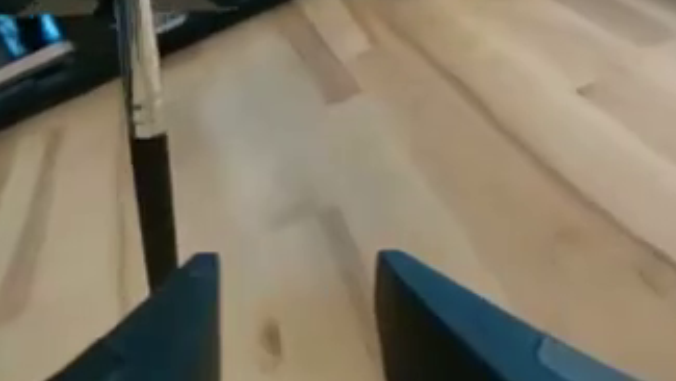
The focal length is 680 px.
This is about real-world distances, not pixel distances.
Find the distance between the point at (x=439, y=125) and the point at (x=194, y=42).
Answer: 300 mm
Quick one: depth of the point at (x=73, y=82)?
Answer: 577 mm
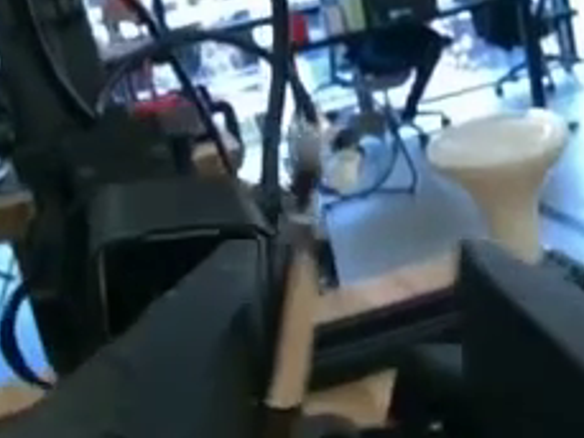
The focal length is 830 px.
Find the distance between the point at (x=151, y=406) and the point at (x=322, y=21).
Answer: 4283 mm
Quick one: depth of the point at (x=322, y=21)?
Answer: 4217 mm
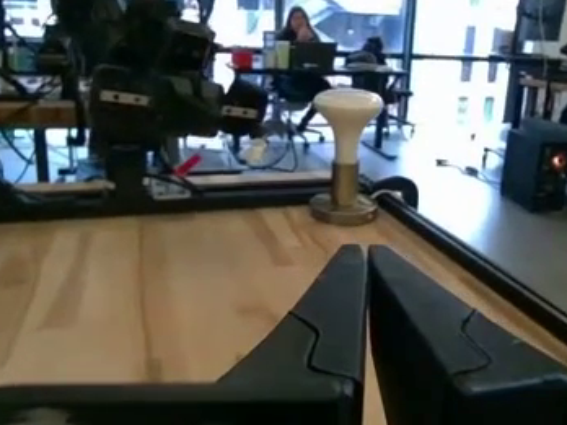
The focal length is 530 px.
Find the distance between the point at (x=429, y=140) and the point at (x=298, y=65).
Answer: 1690 mm
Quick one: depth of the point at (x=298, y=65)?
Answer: 4332 mm
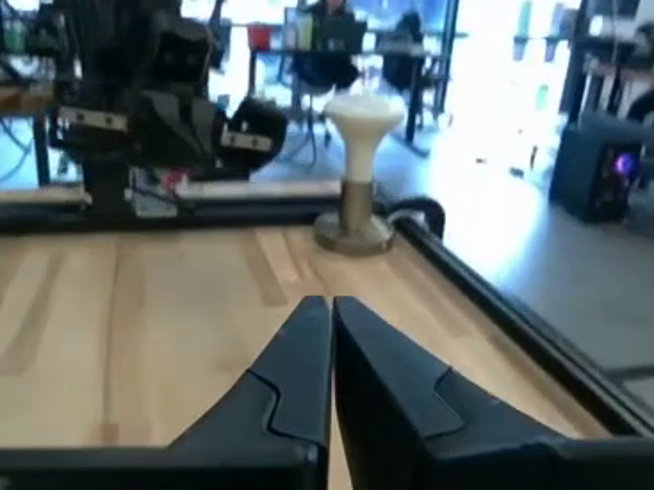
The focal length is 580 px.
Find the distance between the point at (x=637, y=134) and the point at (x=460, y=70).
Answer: 2085 mm
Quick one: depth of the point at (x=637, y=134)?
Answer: 3289 mm
